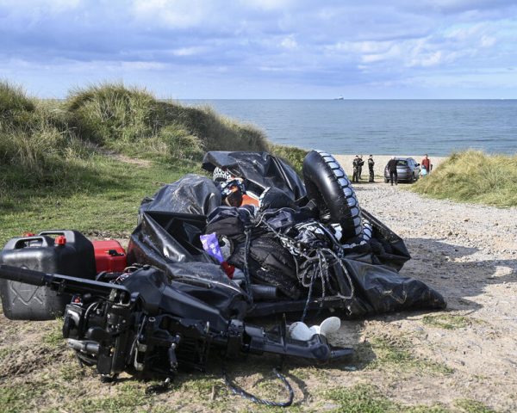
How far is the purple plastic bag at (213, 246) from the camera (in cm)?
528.5
